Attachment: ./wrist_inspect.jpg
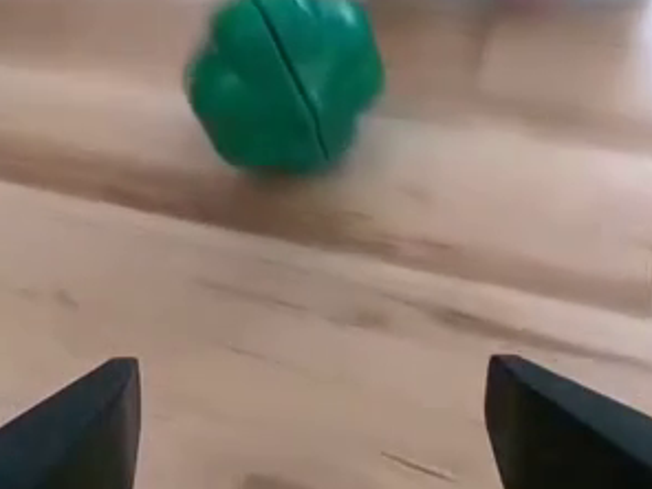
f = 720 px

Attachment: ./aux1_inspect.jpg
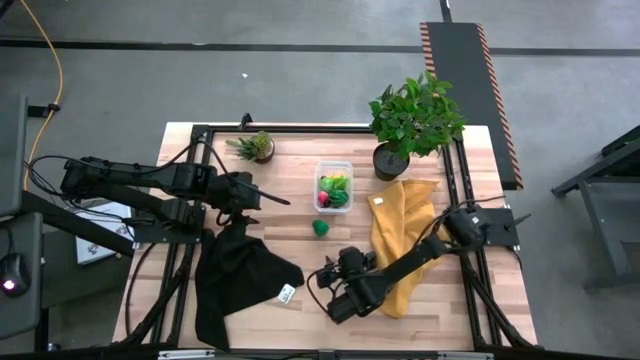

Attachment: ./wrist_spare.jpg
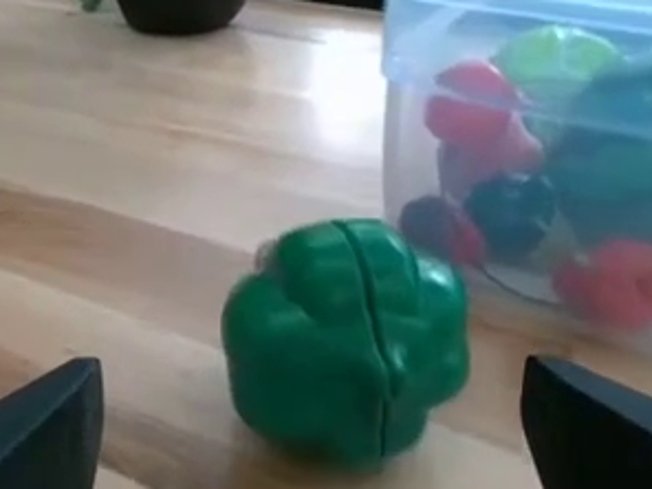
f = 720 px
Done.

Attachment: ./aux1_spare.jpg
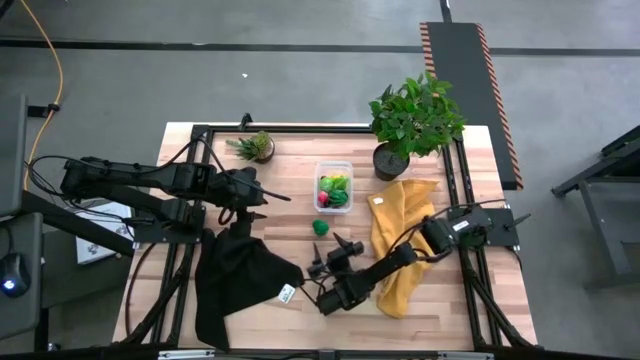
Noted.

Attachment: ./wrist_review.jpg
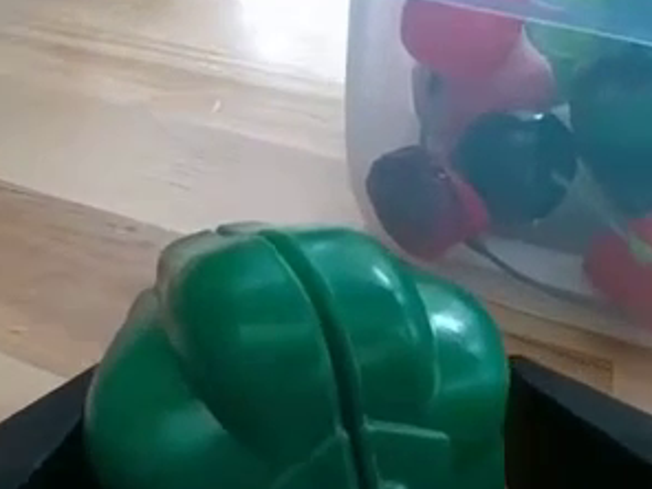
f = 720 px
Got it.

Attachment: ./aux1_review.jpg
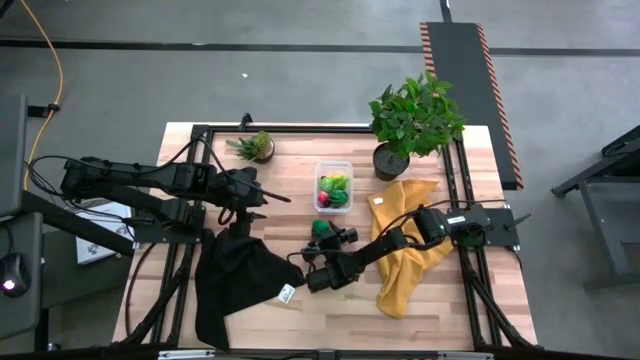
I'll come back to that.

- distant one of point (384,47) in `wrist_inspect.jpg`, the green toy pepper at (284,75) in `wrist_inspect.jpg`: point (384,47) in `wrist_inspect.jpg`
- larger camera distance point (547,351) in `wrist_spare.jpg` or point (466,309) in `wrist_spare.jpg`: point (547,351) in `wrist_spare.jpg`
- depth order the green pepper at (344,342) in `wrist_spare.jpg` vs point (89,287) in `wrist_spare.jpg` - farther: point (89,287) in `wrist_spare.jpg`
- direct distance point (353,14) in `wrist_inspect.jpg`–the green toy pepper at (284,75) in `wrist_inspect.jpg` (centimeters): 2.3
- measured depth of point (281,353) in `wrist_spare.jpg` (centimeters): 12.6
